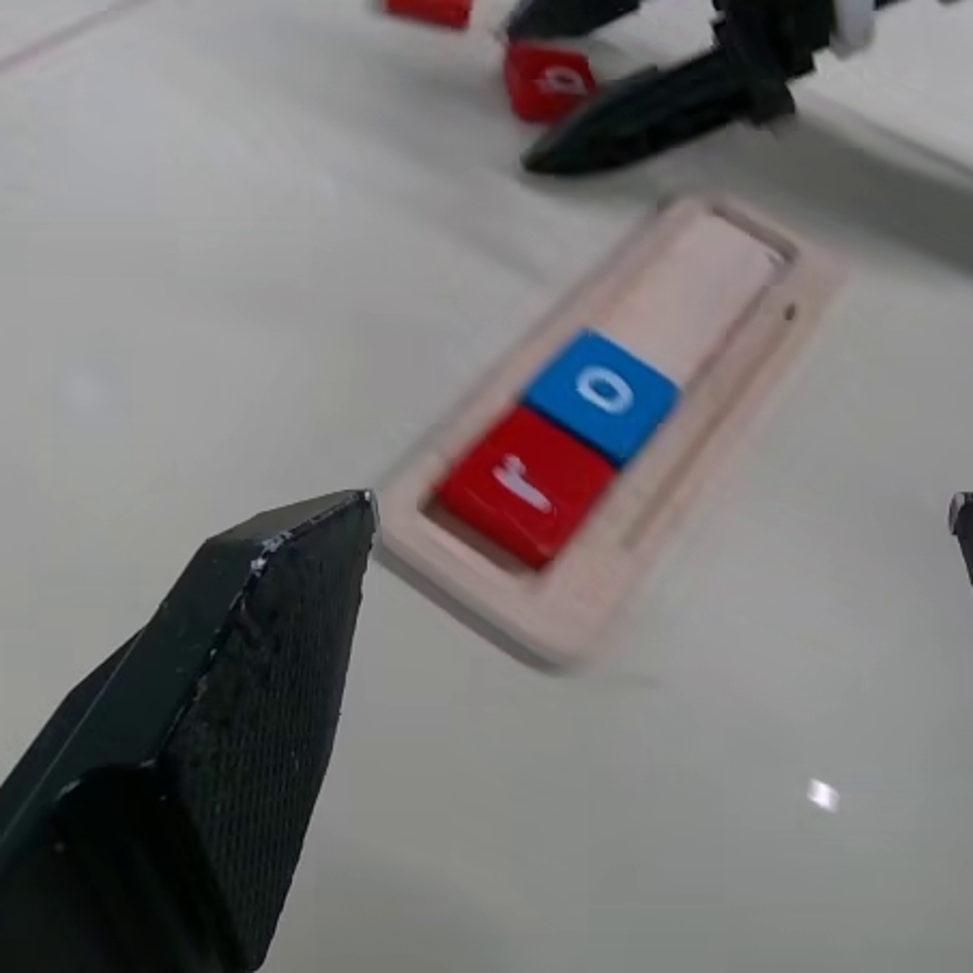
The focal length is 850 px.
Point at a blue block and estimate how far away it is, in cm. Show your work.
Position in the image: (596, 391)
Edge pixels: (555, 361), (653, 430)
Apparent span = sqrt((653 - 555)**2 + (430 - 361)**2) = 120 px
Physical span ~ 3.0 cm
Depth = focal length * physical span / apparent span = 850 * 3.0 / 120 = 21.2 cm
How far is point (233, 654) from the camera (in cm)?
6.5
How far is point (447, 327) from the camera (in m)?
0.213
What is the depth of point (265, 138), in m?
0.233
